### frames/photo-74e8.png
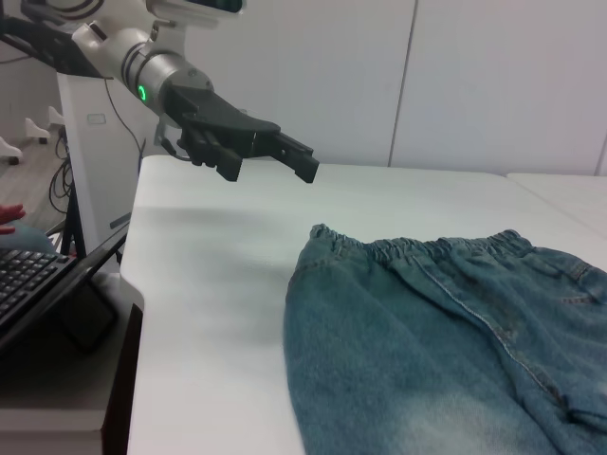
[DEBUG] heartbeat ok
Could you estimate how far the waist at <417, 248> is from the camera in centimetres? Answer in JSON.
{"value_cm": 60.1}
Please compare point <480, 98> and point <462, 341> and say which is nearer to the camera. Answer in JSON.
{"value": "point <462, 341>"}
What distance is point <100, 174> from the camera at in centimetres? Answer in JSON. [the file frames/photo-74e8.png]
{"value_cm": 112.7}
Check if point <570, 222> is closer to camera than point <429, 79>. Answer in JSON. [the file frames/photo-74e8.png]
{"value": true}
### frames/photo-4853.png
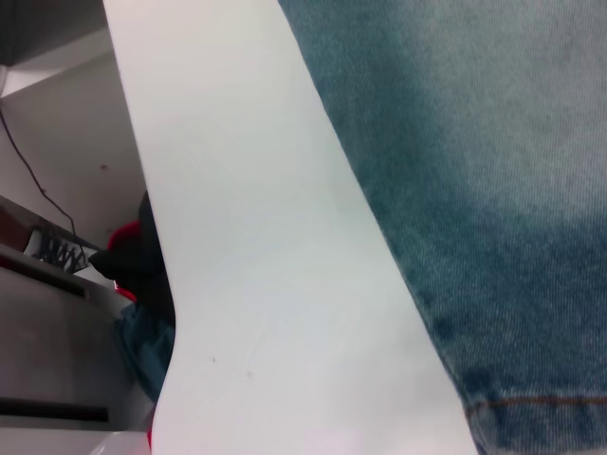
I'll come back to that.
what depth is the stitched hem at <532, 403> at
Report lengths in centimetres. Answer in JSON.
{"value_cm": 20.4}
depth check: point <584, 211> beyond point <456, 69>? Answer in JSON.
{"value": false}
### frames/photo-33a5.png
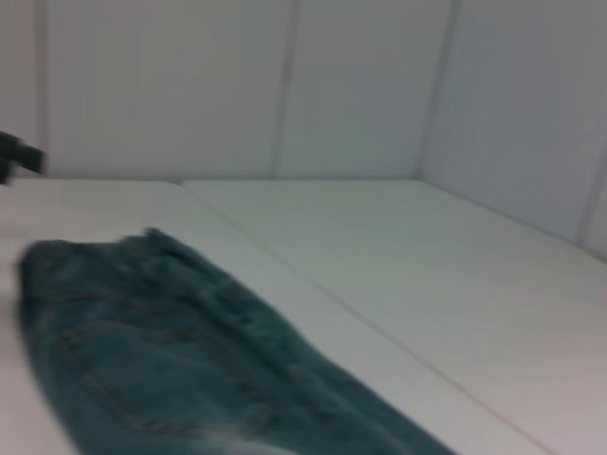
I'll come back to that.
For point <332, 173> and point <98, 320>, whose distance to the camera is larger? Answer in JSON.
{"value": "point <332, 173>"}
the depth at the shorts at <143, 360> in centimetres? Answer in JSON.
{"value_cm": 44.6}
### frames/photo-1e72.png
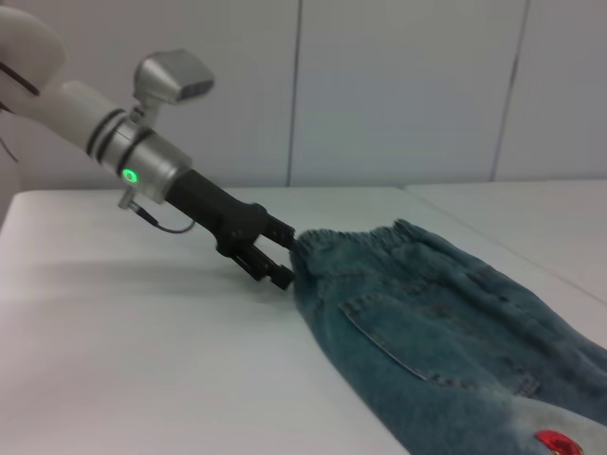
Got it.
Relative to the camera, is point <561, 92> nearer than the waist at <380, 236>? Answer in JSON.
{"value": false}
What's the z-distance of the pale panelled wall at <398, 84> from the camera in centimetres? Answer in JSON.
{"value_cm": 93.9}
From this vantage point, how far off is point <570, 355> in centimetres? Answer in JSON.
{"value_cm": 46.1}
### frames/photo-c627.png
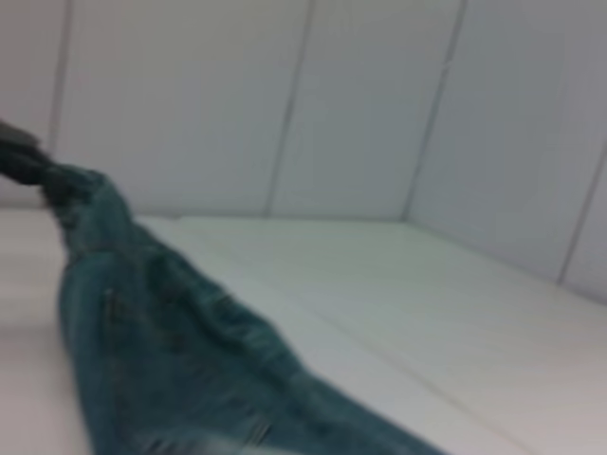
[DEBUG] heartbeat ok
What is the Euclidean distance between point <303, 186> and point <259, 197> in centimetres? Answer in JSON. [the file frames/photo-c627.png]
{"value_cm": 10.3}
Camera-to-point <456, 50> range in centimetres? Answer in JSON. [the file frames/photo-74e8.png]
{"value_cm": 90.4}
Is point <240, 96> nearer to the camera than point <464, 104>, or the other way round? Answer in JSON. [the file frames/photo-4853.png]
{"value": "point <464, 104>"}
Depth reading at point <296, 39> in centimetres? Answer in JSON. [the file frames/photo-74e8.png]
{"value_cm": 85.2}
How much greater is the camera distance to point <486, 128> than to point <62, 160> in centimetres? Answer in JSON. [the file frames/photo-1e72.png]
{"value_cm": 19.9}
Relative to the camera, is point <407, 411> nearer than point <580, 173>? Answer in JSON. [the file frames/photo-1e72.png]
{"value": true}
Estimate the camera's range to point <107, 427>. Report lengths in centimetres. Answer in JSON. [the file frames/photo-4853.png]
{"value_cm": 57.6}
